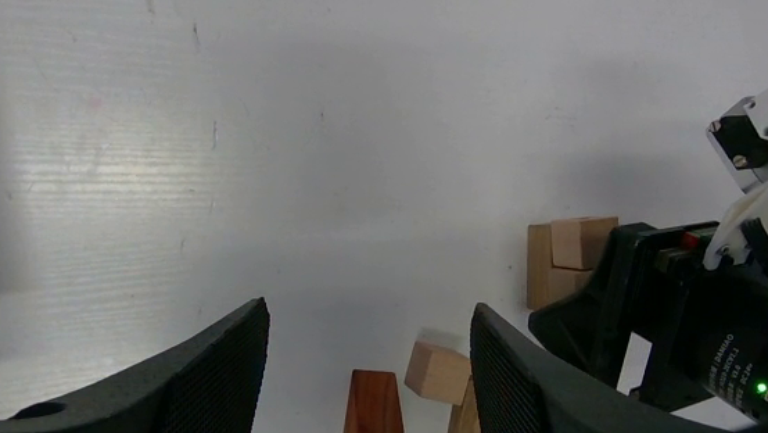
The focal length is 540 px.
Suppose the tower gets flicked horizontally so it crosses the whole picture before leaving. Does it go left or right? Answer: Left.
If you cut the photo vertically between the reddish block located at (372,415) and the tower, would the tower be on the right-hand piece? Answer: Yes.
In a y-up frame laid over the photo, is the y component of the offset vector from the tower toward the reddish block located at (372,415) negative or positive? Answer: Negative.
